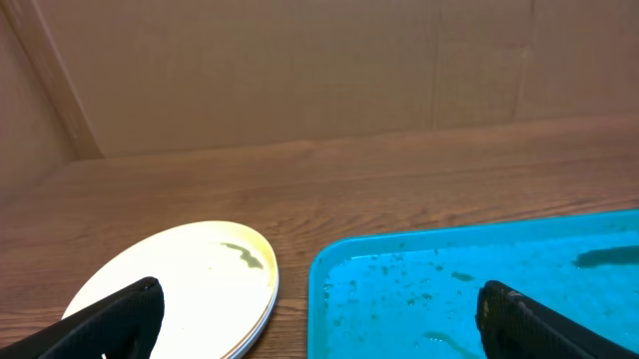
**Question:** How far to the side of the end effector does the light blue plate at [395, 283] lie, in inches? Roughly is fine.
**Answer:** right by 3 in

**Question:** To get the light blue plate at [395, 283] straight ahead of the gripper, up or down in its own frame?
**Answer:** down

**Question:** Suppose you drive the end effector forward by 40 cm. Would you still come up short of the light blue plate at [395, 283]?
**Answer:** no

